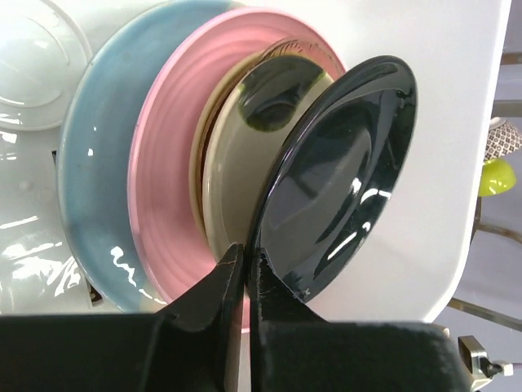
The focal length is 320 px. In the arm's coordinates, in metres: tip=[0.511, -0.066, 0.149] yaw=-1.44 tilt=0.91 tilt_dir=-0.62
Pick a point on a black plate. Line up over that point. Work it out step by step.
Black plate: at (334, 173)
Going straight down, the gripper lands at: (223, 239)
Error right in the image ≈ 0.072 m
Error up in the image ≈ 0.030 m
Image right, in the arm's axes = (cos(yaw), sin(yaw)) = (cos(-1.44), sin(-1.44)) = (0.130, -0.991)
Image up, in the arm's axes = (-sin(yaw), cos(yaw)) = (0.991, 0.130)
Move = error right × image right + error up × image up = 0.072 × (0.130, -0.991) + 0.030 × (0.991, 0.130) = (0.039, -0.067) m
New position = tip + move = (0.511, -0.066) + (0.039, -0.067) = (0.550, -0.133) m
Length of the move = √(0.039² + (-0.067)²) = 0.078 m
Lined up before moving (within 0.02 m)? 0.078 ≥ 0.02, so no
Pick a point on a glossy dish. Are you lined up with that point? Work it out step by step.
Glossy dish: at (259, 113)
Going straight down, the gripper lands at: (223, 239)
Error right in the image ≈ 0.030 m
Error up in the image ≈ 0.064 m
Image right, in the arm's axes = (cos(yaw), sin(yaw)) = (cos(-1.44), sin(-1.44)) = (0.130, -0.991)
Image up, in the arm's axes = (-sin(yaw), cos(yaw)) = (0.991, 0.130)
Move = error right × image right + error up × image up = 0.030 × (0.130, -0.991) + 0.064 × (0.991, 0.130) = (0.067, -0.021) m
New position = tip + move = (0.511, -0.066) + (0.067, -0.021) = (0.578, -0.087) m
Length of the move = √(0.067² + (-0.021)²) = 0.070 m
Lined up (within 0.02 m)? 0.070 ≥ 0.02, so no
